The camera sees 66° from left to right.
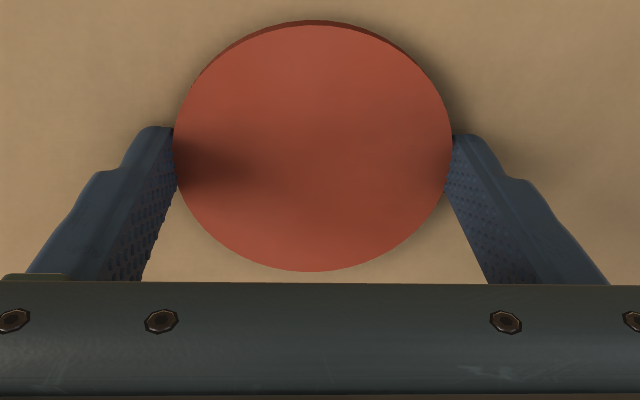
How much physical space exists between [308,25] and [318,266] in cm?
8.7

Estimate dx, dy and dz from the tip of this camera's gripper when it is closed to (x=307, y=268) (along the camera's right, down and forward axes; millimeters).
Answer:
(-3, 40, 20)

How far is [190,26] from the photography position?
139mm

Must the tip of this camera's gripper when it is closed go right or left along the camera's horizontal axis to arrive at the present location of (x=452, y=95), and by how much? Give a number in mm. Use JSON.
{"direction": "right", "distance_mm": 44}

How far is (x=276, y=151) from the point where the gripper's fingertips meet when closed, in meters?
0.014

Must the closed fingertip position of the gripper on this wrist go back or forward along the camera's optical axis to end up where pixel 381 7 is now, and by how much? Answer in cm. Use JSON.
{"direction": "back", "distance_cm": 2.5}

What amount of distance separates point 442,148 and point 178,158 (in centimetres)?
8.4

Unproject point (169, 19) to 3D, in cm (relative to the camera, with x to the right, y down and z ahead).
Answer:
(-4.2, -5.1, 13.7)

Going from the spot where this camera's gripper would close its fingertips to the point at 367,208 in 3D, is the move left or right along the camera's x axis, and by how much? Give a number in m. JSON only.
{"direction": "right", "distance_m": 0.019}

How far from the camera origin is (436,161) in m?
0.160

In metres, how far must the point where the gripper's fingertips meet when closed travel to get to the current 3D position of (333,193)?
0.014

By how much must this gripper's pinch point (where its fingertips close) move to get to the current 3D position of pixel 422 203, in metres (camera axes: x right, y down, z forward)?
(0.037, 0.016, 0.005)

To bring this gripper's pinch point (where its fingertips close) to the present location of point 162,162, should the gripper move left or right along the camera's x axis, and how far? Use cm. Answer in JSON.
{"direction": "left", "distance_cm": 4.4}

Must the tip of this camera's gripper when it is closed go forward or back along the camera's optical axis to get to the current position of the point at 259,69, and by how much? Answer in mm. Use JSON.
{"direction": "back", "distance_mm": 23}

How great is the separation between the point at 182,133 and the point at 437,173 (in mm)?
83

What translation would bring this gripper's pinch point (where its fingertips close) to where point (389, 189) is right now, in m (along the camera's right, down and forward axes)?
(0.026, 0.011, 0.002)

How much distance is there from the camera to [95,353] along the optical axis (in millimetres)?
65

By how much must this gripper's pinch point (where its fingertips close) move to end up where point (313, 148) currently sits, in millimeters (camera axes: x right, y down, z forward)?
(0, -2, -8)

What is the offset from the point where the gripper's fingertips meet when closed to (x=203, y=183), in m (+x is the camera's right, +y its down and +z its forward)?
(-0.036, 0.009, -0.003)

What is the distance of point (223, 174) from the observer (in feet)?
0.522
